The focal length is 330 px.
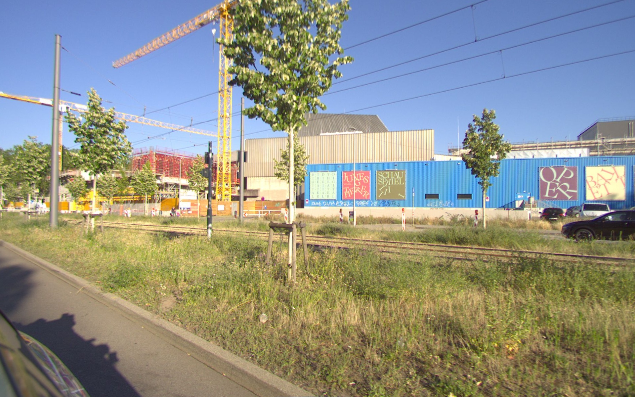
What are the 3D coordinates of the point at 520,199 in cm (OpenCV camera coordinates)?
(2834, 36, 4491)

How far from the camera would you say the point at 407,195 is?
4902cm

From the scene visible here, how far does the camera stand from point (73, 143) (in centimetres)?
1306

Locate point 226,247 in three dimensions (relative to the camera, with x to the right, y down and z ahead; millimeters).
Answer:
(-2373, 1340, 9050)

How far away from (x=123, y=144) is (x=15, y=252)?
5.22 m

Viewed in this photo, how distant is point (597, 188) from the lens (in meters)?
42.5

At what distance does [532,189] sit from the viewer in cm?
4456

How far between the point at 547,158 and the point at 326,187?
3050 cm

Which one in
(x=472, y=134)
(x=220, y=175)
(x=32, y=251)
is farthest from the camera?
(x=220, y=175)

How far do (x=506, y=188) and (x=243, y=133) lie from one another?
124 feet

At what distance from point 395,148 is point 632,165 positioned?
3622 cm

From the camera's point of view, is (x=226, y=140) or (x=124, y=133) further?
(x=226, y=140)

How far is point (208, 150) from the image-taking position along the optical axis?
1119 cm

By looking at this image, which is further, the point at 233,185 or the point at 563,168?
the point at 233,185

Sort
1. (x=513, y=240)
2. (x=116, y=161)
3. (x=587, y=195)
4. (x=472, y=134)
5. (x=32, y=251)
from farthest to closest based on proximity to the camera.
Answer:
(x=587, y=195) > (x=472, y=134) > (x=116, y=161) > (x=513, y=240) > (x=32, y=251)

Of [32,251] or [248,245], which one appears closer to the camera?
[248,245]

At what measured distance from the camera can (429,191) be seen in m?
48.2

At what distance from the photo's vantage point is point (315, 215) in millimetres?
38987

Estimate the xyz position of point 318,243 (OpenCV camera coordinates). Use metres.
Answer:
(0.27, 1.83, 13.56)

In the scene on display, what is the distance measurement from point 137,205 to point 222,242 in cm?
5126

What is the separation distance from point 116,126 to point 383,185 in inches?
1616

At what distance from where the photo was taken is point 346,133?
7575 cm

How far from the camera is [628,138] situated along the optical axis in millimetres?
79572
